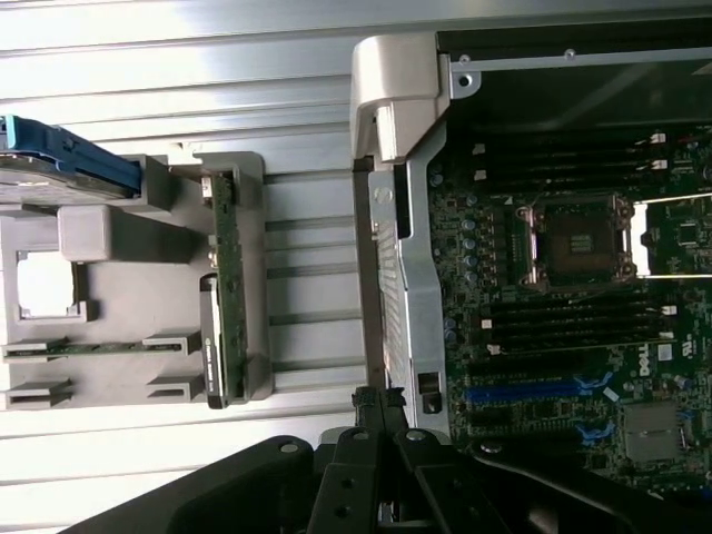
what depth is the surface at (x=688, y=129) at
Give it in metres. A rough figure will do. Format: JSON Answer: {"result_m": 0.35}
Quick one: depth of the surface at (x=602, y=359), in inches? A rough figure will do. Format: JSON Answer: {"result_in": 14}
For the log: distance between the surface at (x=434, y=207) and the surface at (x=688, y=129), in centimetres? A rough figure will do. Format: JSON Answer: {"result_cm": 22}
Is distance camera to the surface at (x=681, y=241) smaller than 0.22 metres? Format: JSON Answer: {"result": false}
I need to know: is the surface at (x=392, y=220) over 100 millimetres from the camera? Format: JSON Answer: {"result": true}
